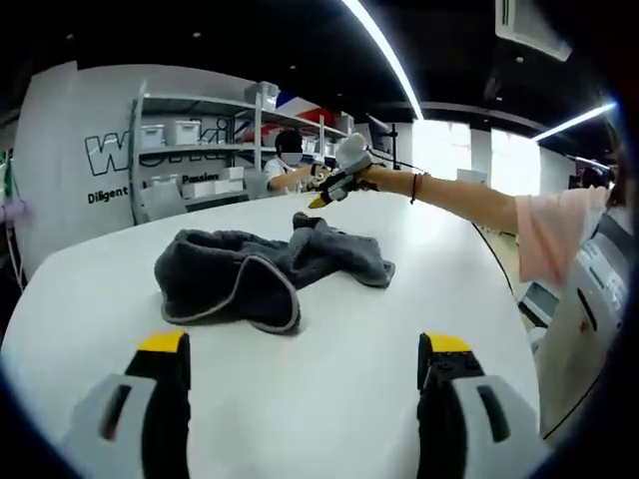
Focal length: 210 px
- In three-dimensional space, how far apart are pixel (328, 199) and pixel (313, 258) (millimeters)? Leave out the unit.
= 191
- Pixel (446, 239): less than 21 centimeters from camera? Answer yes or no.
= no
